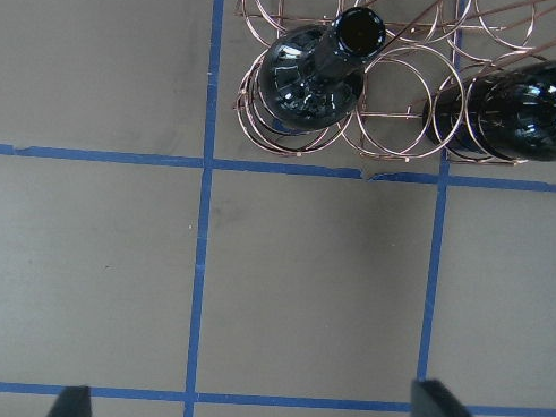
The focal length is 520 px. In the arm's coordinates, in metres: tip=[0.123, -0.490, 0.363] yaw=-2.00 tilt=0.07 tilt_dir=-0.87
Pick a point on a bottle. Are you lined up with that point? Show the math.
Bottle: at (313, 67)
Where the gripper would land: (211, 248)
Error right in the picture ≈ 0.060 m
Error up in the picture ≈ 0.136 m
Picture right, in the arm's axes = (cos(yaw), sin(yaw)) = (cos(-2.00), sin(-2.00)) = (-0.416, -0.909)
Picture up, in the arm's axes = (-sin(yaw), cos(yaw)) = (0.909, -0.416)
Move = error right × picture right + error up × picture up = 0.060 × (-0.416, -0.909) + 0.136 × (0.909, -0.416) = (0.099, -0.111) m
Target = tip + move = (0.123, -0.490) + (0.099, -0.111) = (0.222, -0.601) m
Distance to move = √(0.099² + (-0.111)²) = 0.149 m
Lined up (within 0.02 m)? 0.149 ≥ 0.02, so no
